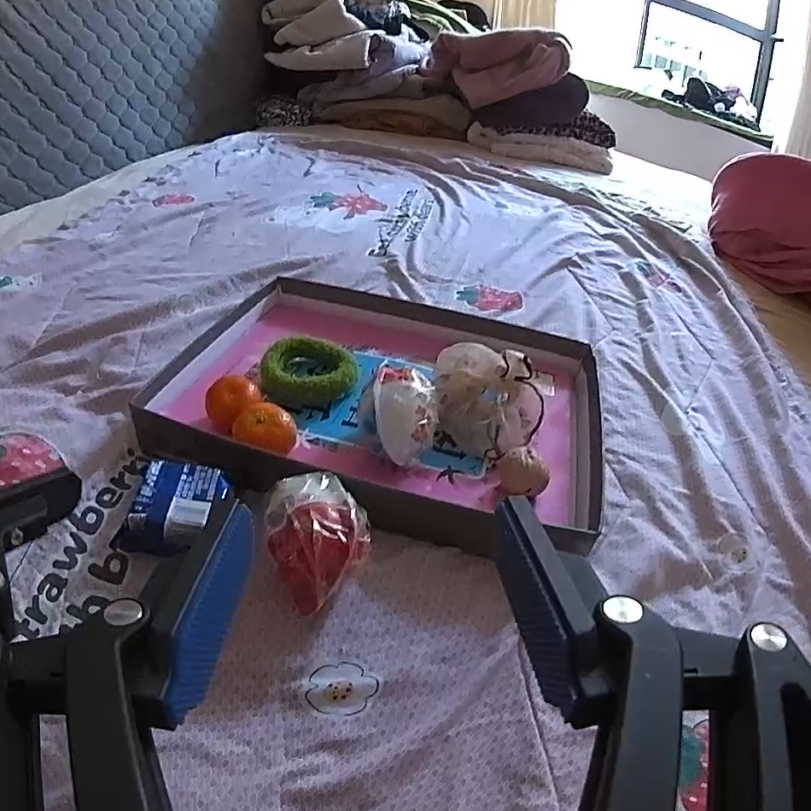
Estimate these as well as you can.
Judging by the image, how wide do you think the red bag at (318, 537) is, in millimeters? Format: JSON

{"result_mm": 49}

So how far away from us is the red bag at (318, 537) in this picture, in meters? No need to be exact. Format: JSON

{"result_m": 0.23}

